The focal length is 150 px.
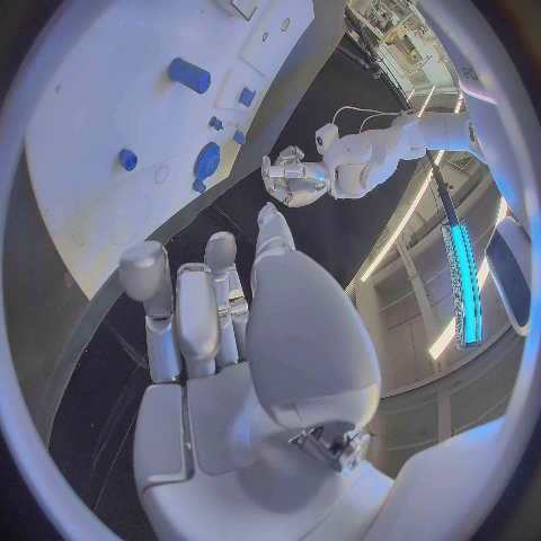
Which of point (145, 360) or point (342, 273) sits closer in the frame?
point (145, 360)

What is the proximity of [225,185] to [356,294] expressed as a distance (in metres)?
2.09

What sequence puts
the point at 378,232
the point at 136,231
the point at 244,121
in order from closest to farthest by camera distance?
the point at 136,231
the point at 244,121
the point at 378,232

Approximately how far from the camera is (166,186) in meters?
0.18

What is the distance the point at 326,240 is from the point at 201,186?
1.06m

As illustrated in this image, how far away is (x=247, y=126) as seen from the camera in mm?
297

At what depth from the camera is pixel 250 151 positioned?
435 mm

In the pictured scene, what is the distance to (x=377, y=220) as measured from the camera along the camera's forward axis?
1.05 m

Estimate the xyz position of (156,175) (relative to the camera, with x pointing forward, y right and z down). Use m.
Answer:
(0.147, -0.138, -0.096)

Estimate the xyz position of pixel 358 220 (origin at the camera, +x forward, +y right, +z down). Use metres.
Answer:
(1.054, 0.741, -0.318)

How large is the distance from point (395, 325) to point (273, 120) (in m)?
2.91

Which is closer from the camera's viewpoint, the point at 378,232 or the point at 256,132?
the point at 256,132

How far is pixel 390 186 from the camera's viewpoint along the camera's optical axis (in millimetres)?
929

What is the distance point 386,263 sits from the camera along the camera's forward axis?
2203 millimetres

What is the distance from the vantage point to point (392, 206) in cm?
99.1

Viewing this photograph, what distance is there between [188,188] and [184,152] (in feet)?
0.26

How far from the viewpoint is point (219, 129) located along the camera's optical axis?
0.19 metres

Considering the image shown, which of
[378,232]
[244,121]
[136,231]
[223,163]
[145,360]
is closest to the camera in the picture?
[136,231]

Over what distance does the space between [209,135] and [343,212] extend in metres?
1.09

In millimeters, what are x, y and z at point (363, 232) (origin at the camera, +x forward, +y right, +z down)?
(1090, 805, -247)

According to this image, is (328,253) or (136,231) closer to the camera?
(136,231)

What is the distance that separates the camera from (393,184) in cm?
91.8

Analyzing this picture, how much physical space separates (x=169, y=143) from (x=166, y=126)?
0.073 ft
